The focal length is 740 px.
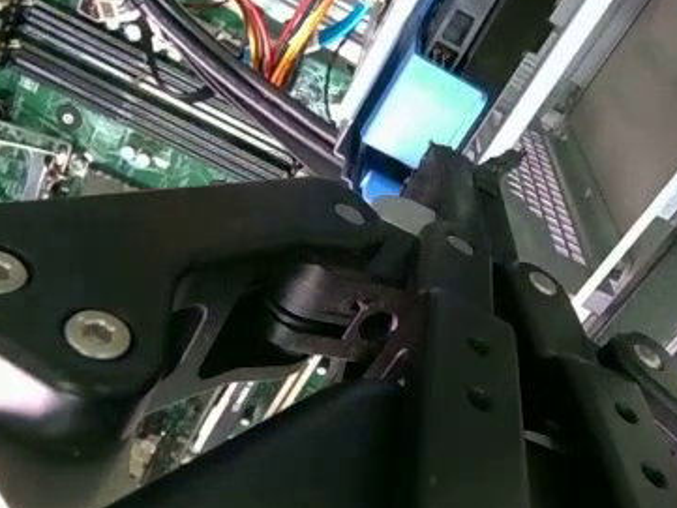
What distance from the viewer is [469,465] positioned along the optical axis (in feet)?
0.24

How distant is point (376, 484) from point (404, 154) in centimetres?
12.5

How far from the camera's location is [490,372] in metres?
0.09

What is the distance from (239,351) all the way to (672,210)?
0.12 metres

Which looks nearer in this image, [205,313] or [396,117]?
[205,313]

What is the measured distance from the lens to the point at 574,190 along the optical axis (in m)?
0.28

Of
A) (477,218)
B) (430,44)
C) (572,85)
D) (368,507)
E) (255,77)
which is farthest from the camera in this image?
(572,85)

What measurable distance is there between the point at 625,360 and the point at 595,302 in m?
0.08

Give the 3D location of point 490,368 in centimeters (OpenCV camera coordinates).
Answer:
(1.8, 1.4, 8.8)

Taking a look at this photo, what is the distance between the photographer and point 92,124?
0.35 metres

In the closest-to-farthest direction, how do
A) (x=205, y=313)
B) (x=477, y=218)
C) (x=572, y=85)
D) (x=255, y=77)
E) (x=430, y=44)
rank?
(x=205, y=313) → (x=477, y=218) → (x=430, y=44) → (x=255, y=77) → (x=572, y=85)

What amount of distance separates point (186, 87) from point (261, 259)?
0.24m

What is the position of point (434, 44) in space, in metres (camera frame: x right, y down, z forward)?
(0.023, -0.051, 0.178)

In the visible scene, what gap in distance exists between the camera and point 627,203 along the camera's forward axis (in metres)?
0.24

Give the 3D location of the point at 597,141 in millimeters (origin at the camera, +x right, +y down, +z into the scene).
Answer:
(104, -45, 290)

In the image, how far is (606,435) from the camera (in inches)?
3.37

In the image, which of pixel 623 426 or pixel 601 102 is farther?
pixel 601 102

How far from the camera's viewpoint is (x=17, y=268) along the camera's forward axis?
76 millimetres

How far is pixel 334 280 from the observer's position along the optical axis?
10.9 centimetres

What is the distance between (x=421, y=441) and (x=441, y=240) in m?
0.05

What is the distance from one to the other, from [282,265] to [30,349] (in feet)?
0.14

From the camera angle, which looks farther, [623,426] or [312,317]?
[312,317]

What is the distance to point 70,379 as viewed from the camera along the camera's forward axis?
6.8 centimetres
